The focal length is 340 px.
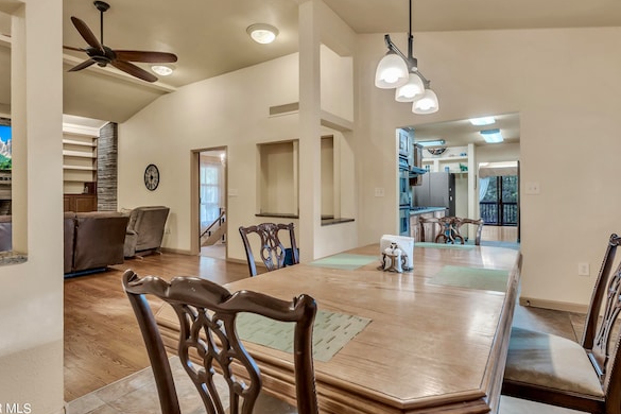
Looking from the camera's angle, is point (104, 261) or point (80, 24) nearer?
point (80, 24)

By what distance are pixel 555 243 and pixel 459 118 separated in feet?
4.94

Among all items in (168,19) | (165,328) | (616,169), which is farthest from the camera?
(168,19)

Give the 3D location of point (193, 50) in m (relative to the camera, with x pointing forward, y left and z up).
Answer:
(4.73, 1.65, 2.22)

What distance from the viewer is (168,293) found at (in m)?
0.64

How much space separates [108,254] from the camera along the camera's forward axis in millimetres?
4803

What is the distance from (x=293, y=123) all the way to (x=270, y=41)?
1104 millimetres

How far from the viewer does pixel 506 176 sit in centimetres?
1017

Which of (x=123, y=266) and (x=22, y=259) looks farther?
(x=123, y=266)

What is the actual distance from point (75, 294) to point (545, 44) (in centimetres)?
547

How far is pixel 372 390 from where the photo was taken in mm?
672

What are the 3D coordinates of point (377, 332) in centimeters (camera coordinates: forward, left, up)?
(96, -19, -36)

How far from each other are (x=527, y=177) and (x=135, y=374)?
3.59 meters

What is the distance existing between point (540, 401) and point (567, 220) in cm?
246

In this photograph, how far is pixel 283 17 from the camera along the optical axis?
3.79 m

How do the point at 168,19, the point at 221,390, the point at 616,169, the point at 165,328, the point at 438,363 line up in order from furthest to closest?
the point at 168,19 → the point at 616,169 → the point at 221,390 → the point at 165,328 → the point at 438,363

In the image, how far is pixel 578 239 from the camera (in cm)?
302

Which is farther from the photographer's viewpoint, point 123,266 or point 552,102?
point 123,266

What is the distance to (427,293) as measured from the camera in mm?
1337

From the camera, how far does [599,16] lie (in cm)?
270

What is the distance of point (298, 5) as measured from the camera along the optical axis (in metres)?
3.28

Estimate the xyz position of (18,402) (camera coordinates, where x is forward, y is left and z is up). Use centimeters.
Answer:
(158, 134, -90)

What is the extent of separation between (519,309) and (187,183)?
5477 mm
